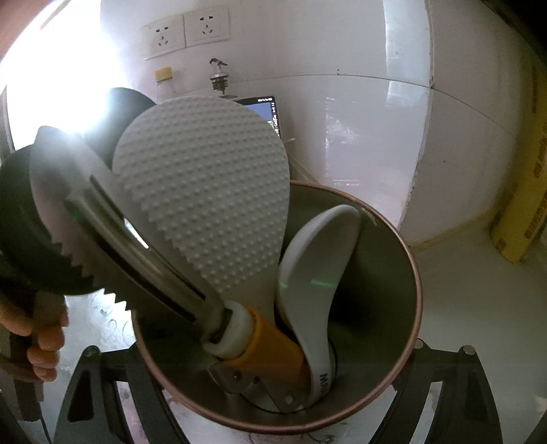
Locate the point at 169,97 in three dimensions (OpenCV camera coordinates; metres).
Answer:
(-0.182, -0.231, 0.262)

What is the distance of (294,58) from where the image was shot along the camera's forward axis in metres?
0.20

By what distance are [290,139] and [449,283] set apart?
11.73 inches

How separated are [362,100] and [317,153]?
0.11 metres

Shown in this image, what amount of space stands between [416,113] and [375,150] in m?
0.05

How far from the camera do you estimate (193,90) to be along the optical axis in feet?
0.99

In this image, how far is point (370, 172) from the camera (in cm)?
16.1

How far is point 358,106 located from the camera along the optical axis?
0.469 ft

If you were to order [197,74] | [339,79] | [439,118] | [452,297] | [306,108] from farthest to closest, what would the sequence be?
[197,74] > [306,108] > [452,297] > [339,79] > [439,118]

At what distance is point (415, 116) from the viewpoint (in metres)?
0.09

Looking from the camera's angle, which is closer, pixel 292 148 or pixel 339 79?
pixel 339 79

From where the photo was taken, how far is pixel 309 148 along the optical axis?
26.0cm

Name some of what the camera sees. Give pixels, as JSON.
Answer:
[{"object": "dimpled white rice paddle", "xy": [212, 191]}, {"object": "white ceramic spoon", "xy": [318, 260]}, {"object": "yellow roll", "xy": [523, 205]}, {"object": "orange handle", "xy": [270, 345]}]

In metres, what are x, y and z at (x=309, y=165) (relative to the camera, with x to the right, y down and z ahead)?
(0.043, -0.096, 0.275)

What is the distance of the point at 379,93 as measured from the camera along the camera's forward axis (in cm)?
11.4

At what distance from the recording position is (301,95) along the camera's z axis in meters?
0.23

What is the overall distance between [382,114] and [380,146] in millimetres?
27

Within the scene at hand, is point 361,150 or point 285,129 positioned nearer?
point 361,150
